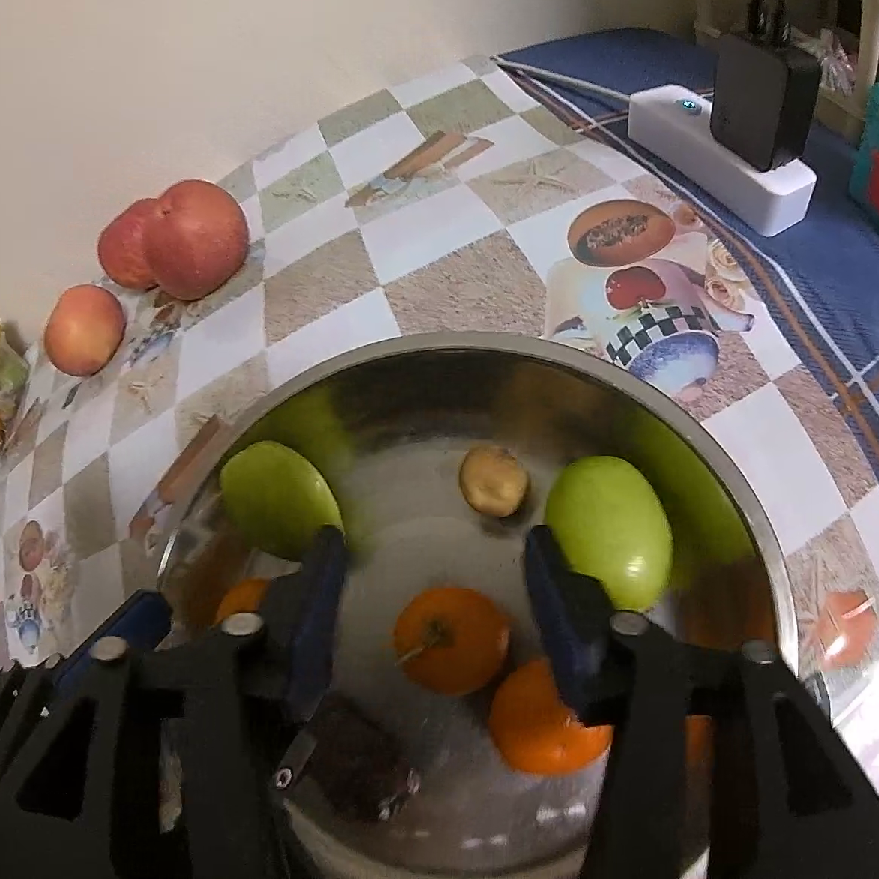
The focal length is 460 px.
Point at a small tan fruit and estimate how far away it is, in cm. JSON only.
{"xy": [493, 481], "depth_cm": 14.9}
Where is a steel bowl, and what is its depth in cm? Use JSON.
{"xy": [388, 416], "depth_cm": 17.9}
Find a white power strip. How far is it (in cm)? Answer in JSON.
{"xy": [667, 118], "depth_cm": 18.9}
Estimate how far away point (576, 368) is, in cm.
14.3
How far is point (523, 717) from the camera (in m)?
0.105
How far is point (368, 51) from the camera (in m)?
0.298
